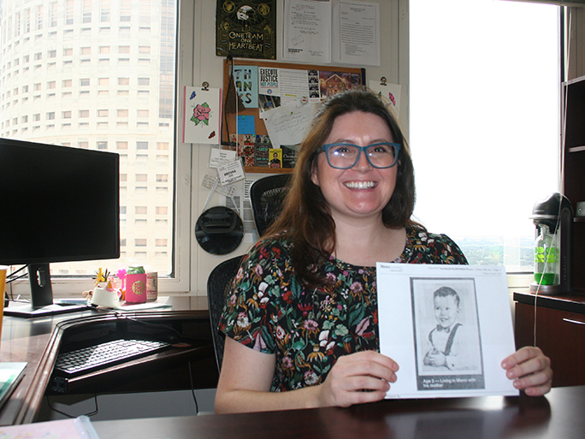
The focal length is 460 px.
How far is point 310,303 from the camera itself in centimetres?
102

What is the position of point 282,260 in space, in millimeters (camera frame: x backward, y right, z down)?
(-1064, -22, 95)

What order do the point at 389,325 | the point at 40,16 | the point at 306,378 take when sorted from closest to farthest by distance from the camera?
the point at 389,325, the point at 306,378, the point at 40,16

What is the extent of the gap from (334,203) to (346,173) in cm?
8

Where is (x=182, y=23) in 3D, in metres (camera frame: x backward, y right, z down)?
(-2.10, -0.50, -0.89)

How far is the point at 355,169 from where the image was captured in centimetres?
110

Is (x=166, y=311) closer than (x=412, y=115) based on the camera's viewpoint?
Yes

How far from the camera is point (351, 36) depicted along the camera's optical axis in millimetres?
2229

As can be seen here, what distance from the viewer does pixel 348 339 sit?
0.99 m

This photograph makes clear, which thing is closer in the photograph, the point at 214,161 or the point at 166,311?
the point at 166,311

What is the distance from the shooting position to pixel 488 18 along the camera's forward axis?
2459 mm

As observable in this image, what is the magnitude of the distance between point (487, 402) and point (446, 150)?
73.9 inches

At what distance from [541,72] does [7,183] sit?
260cm

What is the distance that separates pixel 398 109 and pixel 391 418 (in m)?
1.90

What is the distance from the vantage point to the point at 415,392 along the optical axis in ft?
2.29

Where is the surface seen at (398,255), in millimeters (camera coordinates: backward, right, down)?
(-1147, 263, 89)

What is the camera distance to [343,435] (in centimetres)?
57

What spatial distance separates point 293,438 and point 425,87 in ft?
7.10

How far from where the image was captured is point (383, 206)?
3.71ft

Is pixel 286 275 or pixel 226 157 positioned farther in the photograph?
pixel 226 157

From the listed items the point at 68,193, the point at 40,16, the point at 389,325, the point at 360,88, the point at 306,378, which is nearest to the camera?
the point at 389,325

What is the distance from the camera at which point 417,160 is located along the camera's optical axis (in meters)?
2.36

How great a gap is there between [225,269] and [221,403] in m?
0.36
